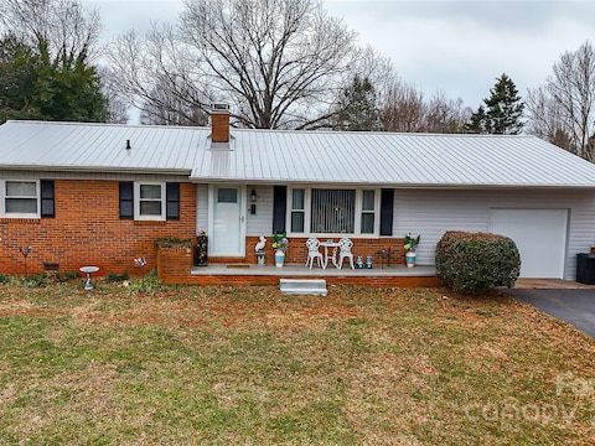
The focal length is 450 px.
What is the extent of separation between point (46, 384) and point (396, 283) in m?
7.11

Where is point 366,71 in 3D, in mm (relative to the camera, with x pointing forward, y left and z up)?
(25985, -3953, 8755)

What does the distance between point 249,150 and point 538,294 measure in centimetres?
749

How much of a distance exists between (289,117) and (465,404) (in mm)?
22935

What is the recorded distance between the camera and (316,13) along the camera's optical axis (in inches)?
972

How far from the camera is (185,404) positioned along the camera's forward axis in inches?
184

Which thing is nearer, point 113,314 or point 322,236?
point 113,314

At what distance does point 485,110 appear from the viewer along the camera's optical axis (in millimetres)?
33538

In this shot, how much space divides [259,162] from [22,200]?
17.5 ft

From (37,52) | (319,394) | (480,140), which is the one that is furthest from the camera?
(37,52)

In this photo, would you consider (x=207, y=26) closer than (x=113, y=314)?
No

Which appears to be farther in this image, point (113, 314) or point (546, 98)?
point (546, 98)

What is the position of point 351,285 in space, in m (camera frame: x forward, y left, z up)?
(9.93, -1.18, -1.38)

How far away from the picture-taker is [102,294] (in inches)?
348

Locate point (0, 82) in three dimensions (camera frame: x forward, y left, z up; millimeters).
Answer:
(20046, 13449, 6374)

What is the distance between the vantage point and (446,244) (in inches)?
379

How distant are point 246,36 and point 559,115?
55.8ft

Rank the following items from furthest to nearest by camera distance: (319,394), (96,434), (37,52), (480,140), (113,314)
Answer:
(37,52)
(480,140)
(113,314)
(319,394)
(96,434)

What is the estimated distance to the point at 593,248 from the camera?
11078 mm

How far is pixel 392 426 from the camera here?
14.6 ft

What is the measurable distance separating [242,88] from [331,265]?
58.0 feet

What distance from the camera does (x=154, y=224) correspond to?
1018cm

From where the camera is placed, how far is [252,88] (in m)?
25.6
